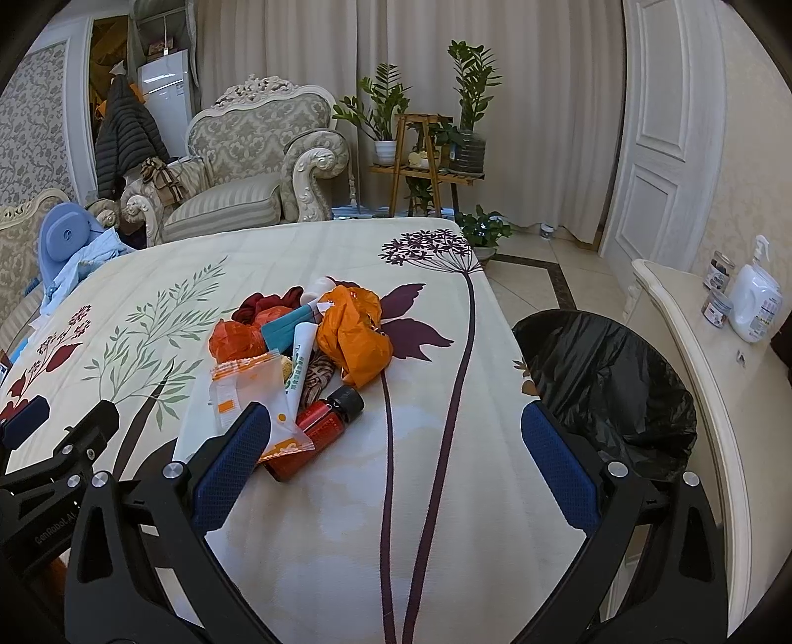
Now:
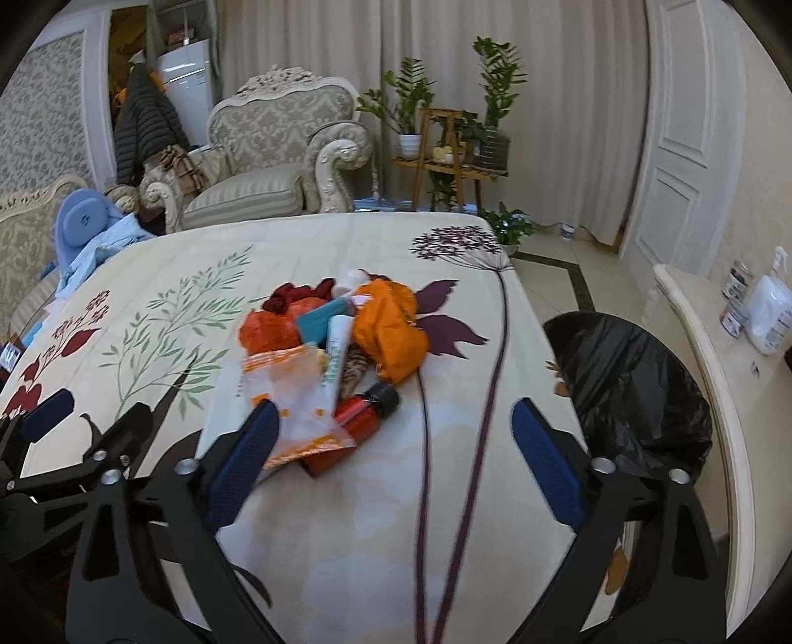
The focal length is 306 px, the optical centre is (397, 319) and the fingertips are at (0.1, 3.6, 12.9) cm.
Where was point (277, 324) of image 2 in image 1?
[245, 333]
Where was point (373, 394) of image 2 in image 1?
[335, 398]
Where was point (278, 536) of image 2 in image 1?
[250, 539]
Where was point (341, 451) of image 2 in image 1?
[302, 454]
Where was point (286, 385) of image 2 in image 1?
[251, 392]
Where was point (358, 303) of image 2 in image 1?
[322, 310]
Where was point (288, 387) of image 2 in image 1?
[253, 394]
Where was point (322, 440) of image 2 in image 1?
[284, 444]
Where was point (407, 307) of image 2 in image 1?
[371, 312]
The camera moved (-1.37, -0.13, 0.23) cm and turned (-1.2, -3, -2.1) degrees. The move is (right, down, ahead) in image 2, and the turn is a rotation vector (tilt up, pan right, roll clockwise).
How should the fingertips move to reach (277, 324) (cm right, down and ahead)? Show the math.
In image 1: (245, 333)
Lens distortion: too large to triangulate
Depth ~ 18.7 cm
Right of the camera ~ -7.7 cm
Down from the camera ~ 0.3 cm
Offset = (right, down, depth) - fingertips = (-7.7, 0.3, 18.7) - (0.1, 3.6, 12.9) = (-7.8, -3.3, 5.8) cm
If I closed now, would that point be between the fingertips? no
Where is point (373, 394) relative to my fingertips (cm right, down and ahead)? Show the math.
In image 1: (335, 398)
Lens distortion: small
Without the rotation = (335, 398) rotated by (1.2, 3, 2.1) degrees = (349, 389)
Disparity in x = 349 - 373 = -24 px
Pixels from centre = 349 - 397 = -48 px
Depth = (focal length * move right - pixels from centre * move ahead) / disparity = (306 * (-1.37) - (-48) * 0.23) / (-24) = (-419.22 - (-11.04)) / (-24) = -408.18 / (-24) = 17.0 cm
Right of the camera = (x - centre x) * depth / focal length = (373 - 397) * 17.0 / 306 = -1.3 cm
Down from the camera = (y - centre y) * depth / focal length = (394 - 319) * 17.0 / 306 = 4.2 cm
Offset = (right, down, depth) - fingertips = (-1.3, 4.2, 17.0) - (0.1, 3.6, 12.9) = (-1.4, 0.6, 4.1) cm
If I closed now, would that point be between the fingertips? no
